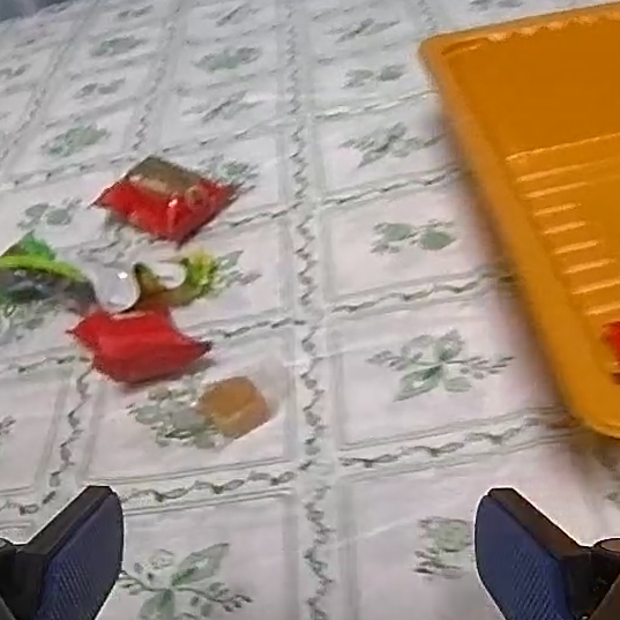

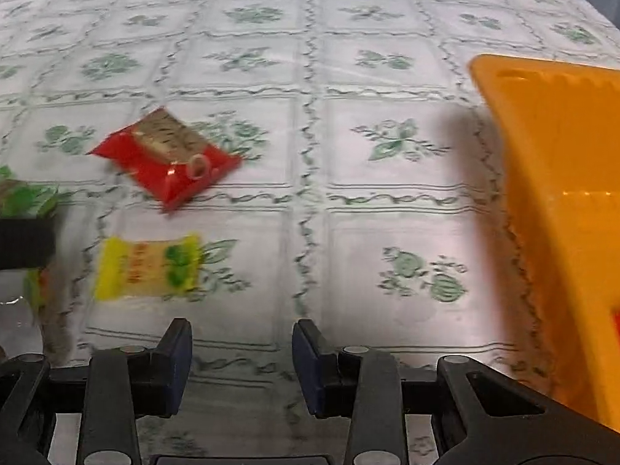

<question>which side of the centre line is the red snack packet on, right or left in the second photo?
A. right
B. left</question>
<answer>B. left</answer>
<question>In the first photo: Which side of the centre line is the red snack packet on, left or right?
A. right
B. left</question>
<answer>B. left</answer>
